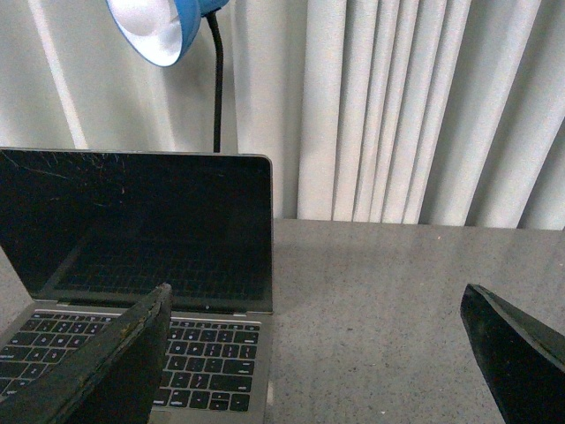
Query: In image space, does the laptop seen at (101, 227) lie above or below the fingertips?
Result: above
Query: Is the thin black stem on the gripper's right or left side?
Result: left
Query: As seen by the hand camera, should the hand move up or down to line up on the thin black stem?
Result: up
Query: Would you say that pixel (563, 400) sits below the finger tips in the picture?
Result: yes
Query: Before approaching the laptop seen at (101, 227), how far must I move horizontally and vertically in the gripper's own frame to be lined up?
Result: left: 196 mm and down: 120 mm
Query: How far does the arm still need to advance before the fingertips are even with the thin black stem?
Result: around 402 mm
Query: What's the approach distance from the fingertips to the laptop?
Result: around 228 mm
